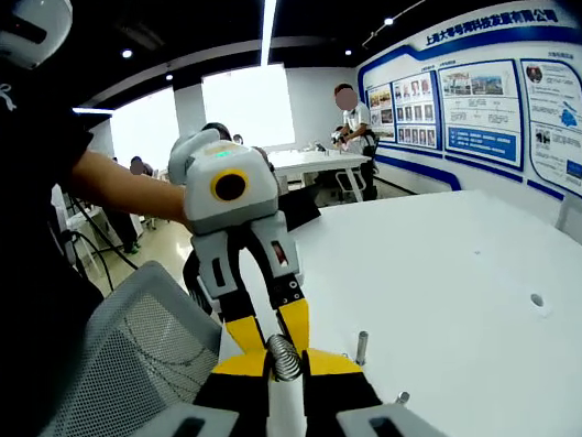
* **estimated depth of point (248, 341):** 0.4 feet
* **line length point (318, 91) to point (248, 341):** 16.0 feet
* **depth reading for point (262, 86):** 13.4 feet
